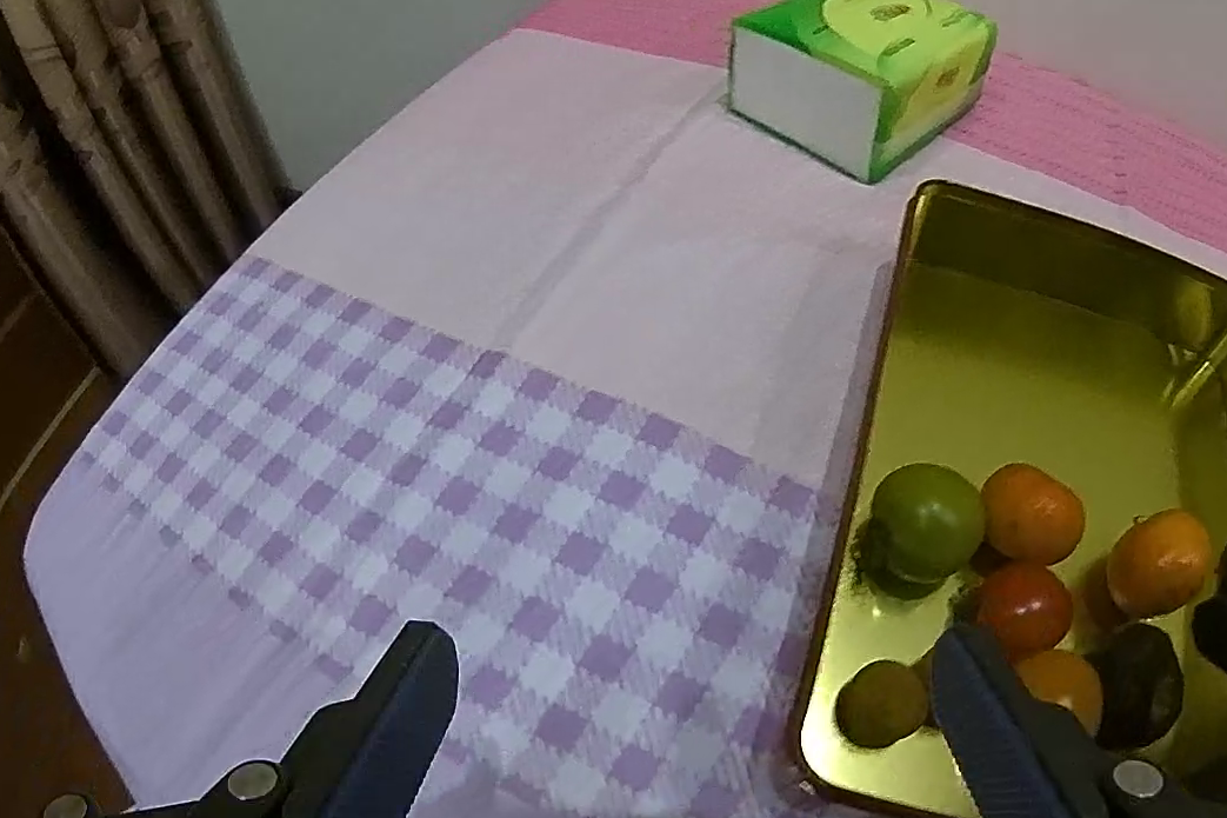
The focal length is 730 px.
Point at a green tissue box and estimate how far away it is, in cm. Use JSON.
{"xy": [858, 70], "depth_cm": 30.3}
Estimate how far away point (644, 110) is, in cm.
37.9
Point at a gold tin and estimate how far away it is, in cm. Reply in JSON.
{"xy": [1066, 346], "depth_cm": 28.8}
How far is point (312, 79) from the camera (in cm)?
79.1
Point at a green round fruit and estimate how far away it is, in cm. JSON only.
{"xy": [929, 517], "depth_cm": 21.2}
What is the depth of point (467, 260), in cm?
31.4
